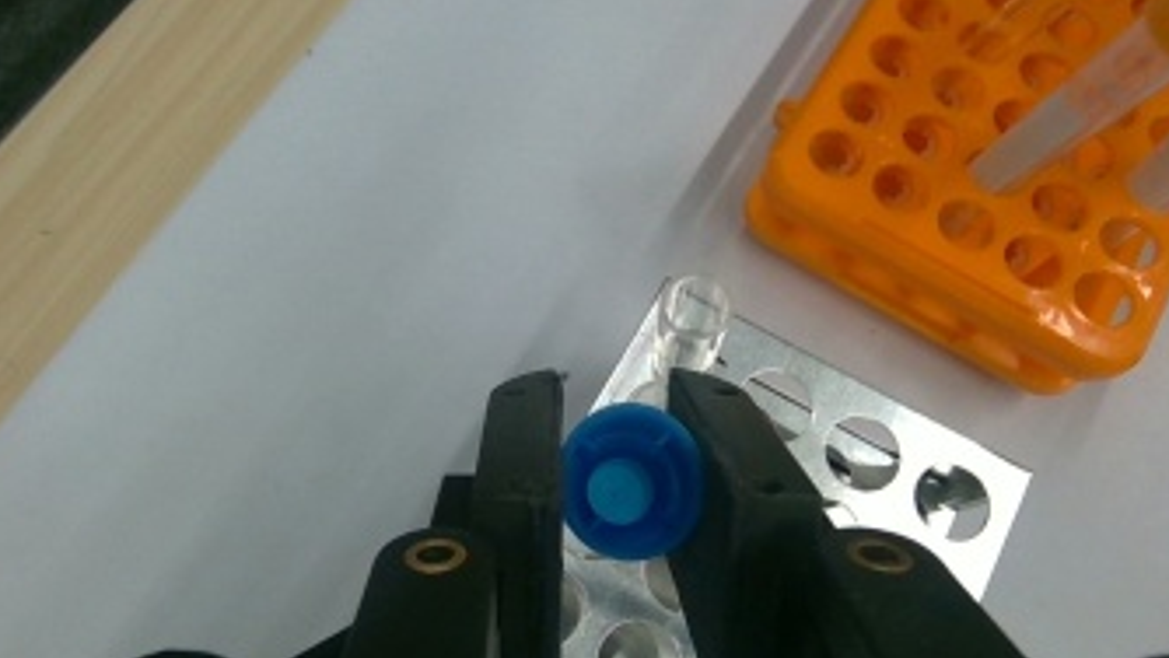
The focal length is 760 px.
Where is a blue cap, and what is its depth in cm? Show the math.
Position in the image: (631, 463)
Edge pixels: (633, 404), (633, 558)
Span in the image = 558 - 404 = 154 px
Actual span ≈ 1.8 cm
Depth = focal length × actual span / span in the image = 760 × 1.8 / 154 = 8.9 cm
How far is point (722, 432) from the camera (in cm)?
9.0
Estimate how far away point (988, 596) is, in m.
0.25
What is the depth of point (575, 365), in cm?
26.6
